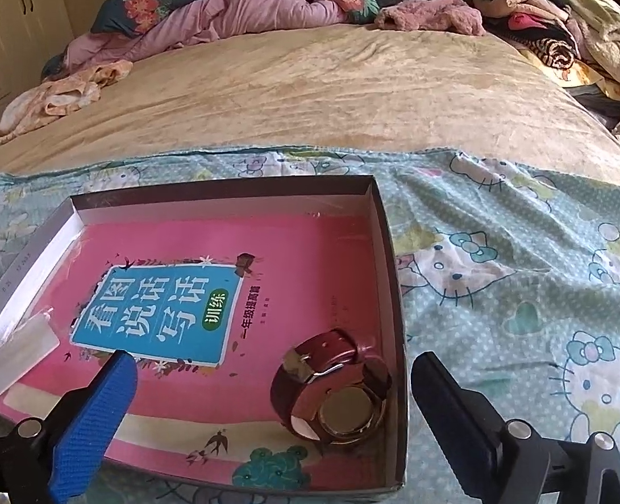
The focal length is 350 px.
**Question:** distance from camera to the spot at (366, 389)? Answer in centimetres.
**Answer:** 16.9 cm from the camera.

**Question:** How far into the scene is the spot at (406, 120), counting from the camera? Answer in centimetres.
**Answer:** Approximately 44.6 cm.

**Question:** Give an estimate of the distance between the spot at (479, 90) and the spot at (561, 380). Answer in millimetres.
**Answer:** Estimated: 575 mm.

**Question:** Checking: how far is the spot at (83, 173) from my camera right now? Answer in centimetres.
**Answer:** Around 40.2 cm.

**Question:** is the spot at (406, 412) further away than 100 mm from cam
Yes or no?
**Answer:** Yes

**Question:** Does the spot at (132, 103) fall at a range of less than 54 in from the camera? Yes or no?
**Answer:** Yes

